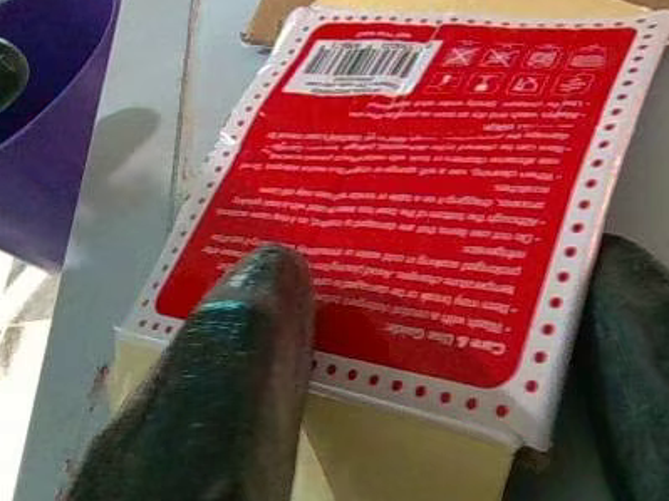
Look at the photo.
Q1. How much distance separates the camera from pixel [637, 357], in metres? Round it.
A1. 0.07 m.

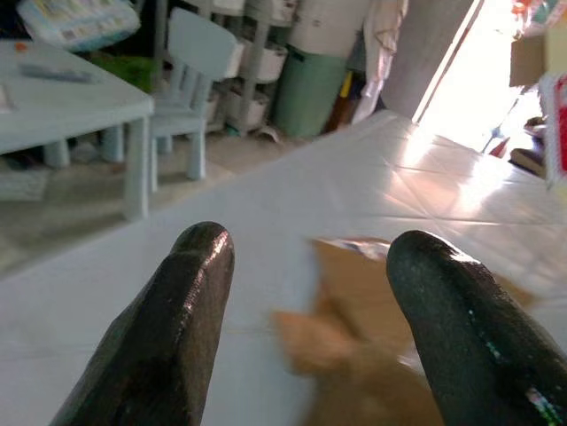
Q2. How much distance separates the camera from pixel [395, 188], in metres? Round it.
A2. 0.38 m.

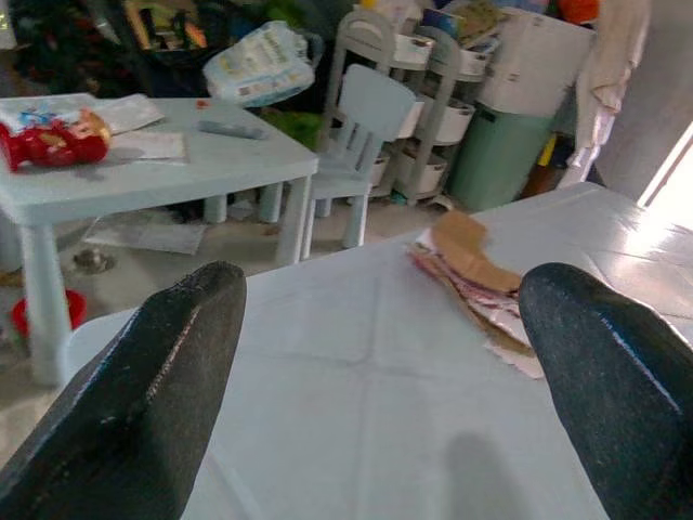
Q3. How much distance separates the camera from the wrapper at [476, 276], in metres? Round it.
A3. 0.33 m.

